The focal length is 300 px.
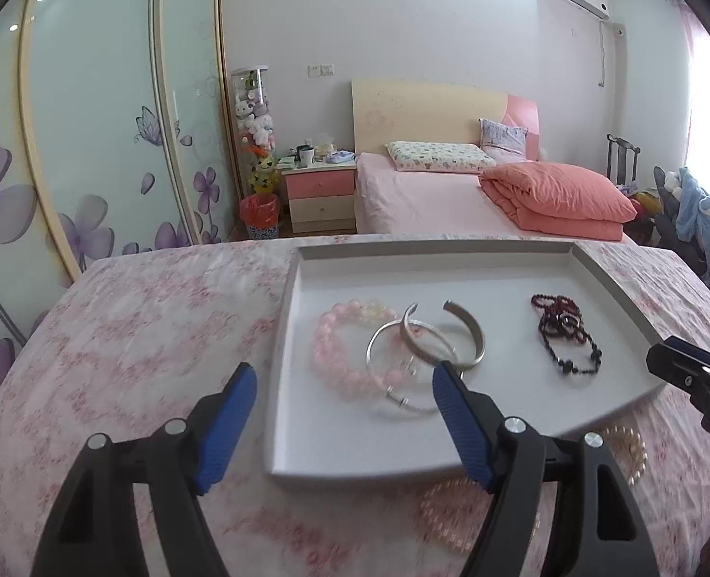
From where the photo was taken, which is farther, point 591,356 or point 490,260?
point 490,260

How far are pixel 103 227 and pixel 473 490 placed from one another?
1130 mm

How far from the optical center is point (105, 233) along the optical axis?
0.726 metres

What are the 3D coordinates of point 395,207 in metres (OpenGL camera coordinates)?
(0.171, 0.338, -1.203)

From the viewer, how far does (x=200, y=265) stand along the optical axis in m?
0.321

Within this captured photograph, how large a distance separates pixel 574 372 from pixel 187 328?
1.076 feet

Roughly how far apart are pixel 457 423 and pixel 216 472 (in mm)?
75

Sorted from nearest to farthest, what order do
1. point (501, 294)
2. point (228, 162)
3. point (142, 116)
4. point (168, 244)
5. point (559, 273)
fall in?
point (501, 294) < point (559, 273) < point (142, 116) < point (168, 244) < point (228, 162)

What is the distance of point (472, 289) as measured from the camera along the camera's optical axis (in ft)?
0.877

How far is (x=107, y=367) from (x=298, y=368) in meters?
0.184

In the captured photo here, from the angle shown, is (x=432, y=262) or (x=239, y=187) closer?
(x=432, y=262)

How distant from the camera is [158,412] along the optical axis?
165 millimetres

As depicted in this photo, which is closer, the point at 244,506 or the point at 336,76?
the point at 244,506

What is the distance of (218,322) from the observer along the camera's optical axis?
0.242m

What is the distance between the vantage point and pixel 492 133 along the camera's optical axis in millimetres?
1746

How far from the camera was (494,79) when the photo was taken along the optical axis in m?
1.657

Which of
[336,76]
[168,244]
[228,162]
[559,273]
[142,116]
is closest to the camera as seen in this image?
[559,273]

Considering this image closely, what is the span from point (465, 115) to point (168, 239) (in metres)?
2.045

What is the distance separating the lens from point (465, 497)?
0.410 ft

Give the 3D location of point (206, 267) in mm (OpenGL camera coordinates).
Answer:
(-173, 25, -316)

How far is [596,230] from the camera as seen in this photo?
98.3cm

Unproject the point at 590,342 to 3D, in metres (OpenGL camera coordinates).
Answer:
(0.204, -0.045, -0.193)

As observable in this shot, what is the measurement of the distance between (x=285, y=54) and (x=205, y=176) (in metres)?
1.033
